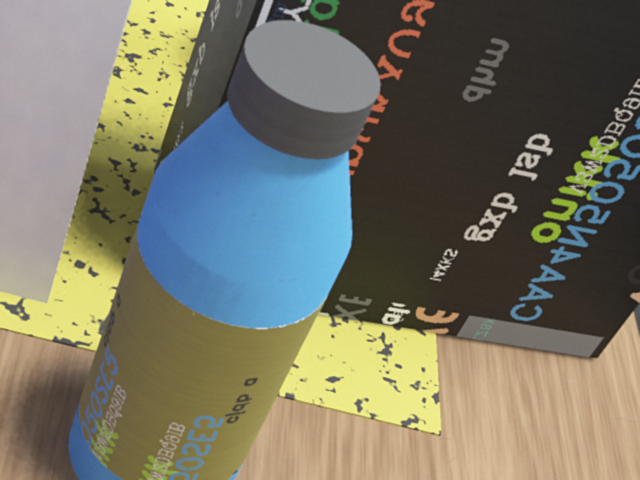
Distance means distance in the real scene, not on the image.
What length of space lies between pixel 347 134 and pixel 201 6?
0.274 meters

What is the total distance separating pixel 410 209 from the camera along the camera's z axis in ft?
1.225

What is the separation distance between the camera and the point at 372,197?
368mm

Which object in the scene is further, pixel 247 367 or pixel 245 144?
pixel 247 367

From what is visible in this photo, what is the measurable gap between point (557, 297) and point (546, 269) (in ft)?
0.051

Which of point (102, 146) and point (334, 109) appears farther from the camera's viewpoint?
point (102, 146)

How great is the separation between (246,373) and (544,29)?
0.411ft

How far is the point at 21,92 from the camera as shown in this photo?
316 millimetres

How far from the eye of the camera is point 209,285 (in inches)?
10.52

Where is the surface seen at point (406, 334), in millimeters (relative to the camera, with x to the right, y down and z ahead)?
(29, 32, 413)

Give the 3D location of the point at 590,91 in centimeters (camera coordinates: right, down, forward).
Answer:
(7.7, -4.2, 34.6)

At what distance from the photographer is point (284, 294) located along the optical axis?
0.270m

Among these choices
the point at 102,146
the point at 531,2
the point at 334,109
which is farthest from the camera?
the point at 102,146

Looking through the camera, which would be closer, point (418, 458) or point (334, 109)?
point (334, 109)

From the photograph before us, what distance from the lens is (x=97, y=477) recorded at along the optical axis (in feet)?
1.062

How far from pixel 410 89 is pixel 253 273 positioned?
99 mm

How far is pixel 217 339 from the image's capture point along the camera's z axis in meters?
0.277

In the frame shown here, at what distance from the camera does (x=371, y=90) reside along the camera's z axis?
0.255m

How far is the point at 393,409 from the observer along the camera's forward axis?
0.387 meters

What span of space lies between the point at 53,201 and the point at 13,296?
0.138ft

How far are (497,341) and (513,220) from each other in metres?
0.059

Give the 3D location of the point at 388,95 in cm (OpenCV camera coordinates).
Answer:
(1.9, -4.0, 34.1)

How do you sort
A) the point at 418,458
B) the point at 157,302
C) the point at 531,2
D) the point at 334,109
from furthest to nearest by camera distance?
the point at 418,458
the point at 531,2
the point at 157,302
the point at 334,109
